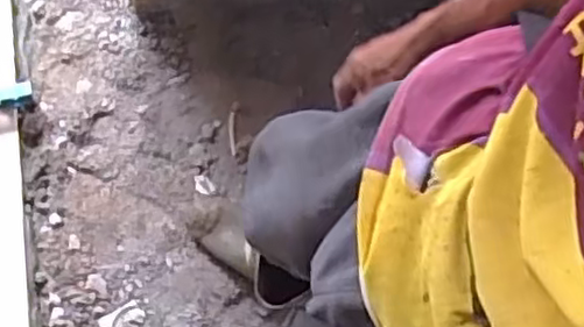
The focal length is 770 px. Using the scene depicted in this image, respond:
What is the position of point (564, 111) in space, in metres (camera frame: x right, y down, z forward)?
(0.121, -0.023, 0.378)

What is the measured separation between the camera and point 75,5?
1.636 metres

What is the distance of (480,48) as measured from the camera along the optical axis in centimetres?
58.3

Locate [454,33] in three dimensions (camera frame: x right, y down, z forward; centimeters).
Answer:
(12.9, -10.7, 66.9)

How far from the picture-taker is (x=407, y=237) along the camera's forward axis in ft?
1.808

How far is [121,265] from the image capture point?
4.964ft

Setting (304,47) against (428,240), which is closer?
(428,240)

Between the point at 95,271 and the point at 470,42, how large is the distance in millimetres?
1085

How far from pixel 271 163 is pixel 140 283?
682 millimetres

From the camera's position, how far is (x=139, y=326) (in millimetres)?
1490

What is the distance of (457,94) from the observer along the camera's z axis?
568 mm

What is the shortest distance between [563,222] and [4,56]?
139.7 centimetres

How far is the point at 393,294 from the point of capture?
1.825 ft

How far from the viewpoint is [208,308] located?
151.1 centimetres

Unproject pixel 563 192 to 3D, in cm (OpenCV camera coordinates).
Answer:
(12.1, 1.4, 37.8)

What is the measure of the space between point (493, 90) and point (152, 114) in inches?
45.50

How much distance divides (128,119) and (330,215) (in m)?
0.916

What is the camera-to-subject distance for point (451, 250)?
0.501 metres

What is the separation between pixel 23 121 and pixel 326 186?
0.977 meters
